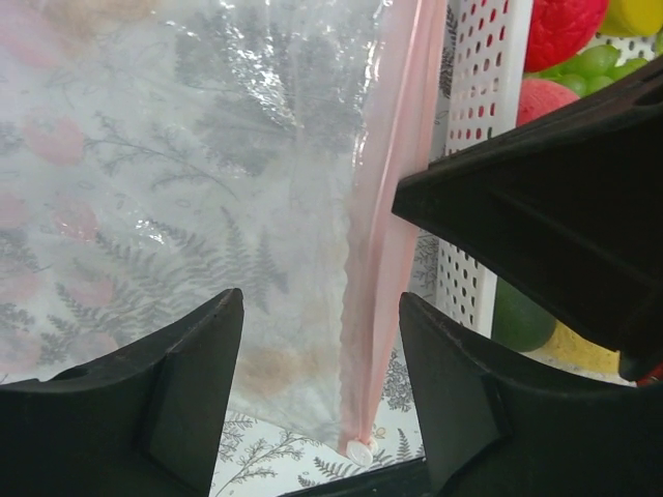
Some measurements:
### If you read the photo like a line of Hebrew text, does the red fruit at pixel (565, 25) come after or before the middle?
Before.

### Would shoving the red fruit at pixel (565, 25) rightward bring it closer to the middle of the picture?
No.

